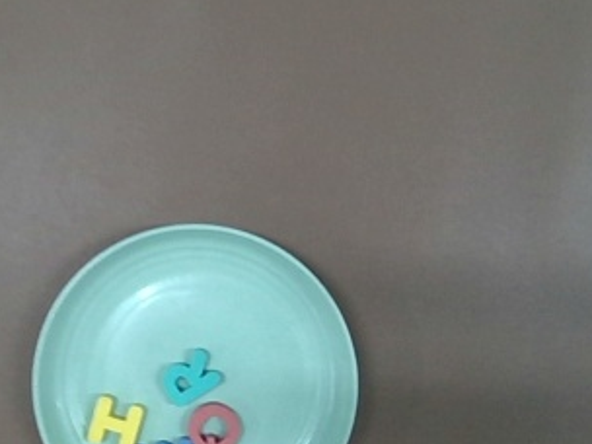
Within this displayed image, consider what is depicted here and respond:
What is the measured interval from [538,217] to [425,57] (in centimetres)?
12.6

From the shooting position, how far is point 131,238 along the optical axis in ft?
1.476

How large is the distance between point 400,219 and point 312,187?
60mm

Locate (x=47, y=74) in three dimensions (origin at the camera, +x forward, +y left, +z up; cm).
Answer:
(47.5, 15.9, 9.5)

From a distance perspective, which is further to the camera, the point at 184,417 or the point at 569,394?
the point at 569,394

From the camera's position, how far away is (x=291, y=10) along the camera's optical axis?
19.47 inches

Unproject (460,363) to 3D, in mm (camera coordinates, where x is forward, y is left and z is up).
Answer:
(499, -105, -92)

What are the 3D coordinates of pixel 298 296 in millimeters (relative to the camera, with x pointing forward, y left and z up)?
(474, -1, -47)

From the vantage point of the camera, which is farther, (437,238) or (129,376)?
(437,238)

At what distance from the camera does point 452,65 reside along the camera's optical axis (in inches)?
19.90

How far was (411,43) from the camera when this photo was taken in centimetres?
50.3

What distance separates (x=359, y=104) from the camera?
0.497m

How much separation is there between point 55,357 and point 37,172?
4.69 inches

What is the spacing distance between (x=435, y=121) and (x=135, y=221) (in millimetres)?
202

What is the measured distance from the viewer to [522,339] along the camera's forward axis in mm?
504

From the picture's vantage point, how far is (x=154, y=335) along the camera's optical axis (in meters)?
0.472

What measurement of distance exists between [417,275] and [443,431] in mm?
102

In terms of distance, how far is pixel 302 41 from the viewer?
1.623 feet

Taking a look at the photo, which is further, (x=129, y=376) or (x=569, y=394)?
(x=569, y=394)

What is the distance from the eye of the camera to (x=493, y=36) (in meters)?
0.509

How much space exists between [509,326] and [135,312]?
0.790 feet
